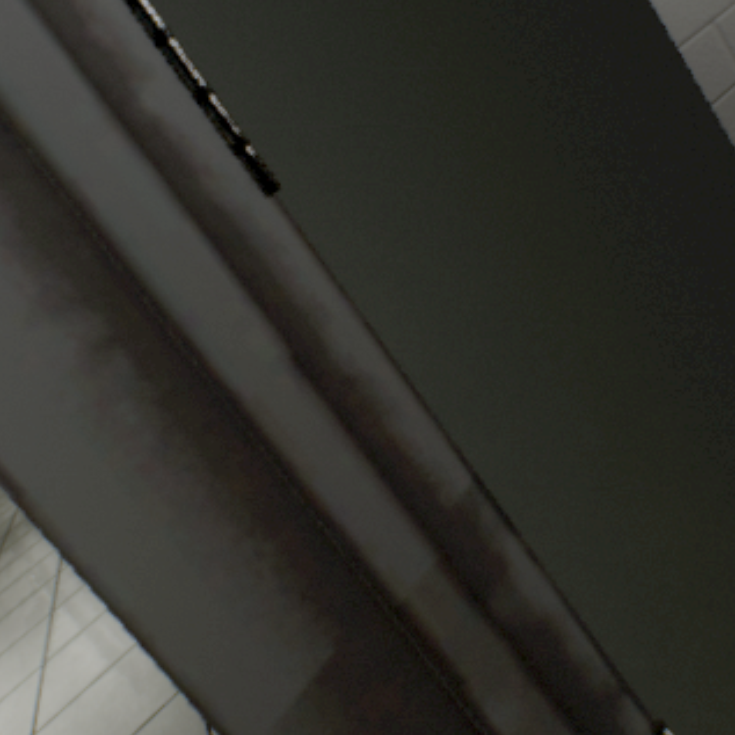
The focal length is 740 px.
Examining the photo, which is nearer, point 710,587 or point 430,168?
point 430,168

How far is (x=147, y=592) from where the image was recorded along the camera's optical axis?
1.80ft

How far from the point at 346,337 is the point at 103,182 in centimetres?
20

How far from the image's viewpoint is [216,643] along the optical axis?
1.86 ft

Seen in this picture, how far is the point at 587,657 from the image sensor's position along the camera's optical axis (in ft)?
2.19

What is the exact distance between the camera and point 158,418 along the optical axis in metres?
0.54

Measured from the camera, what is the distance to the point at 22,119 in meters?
0.47

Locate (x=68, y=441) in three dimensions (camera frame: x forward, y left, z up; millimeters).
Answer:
(523, 190, -42)

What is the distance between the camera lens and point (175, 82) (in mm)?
519

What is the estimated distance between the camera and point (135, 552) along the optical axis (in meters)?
0.54

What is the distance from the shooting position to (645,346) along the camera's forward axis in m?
0.65

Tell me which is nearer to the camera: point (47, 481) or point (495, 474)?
point (47, 481)

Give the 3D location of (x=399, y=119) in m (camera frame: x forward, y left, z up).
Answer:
(0.57, -0.03, 0.20)

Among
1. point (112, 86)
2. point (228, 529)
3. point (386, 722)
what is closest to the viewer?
point (112, 86)

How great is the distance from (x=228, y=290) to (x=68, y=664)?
2.74m

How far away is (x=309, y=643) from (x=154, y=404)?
0.68 ft

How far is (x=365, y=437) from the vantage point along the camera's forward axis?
59 centimetres

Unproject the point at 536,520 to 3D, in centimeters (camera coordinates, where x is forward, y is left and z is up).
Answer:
(66, -15, -13)

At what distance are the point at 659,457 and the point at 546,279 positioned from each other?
0.20m

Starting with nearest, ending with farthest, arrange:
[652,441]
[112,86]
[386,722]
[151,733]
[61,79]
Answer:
[61,79]
[112,86]
[386,722]
[652,441]
[151,733]

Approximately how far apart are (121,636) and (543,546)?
2.43 m

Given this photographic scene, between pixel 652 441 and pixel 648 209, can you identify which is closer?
pixel 648 209

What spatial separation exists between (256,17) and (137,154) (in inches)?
5.8
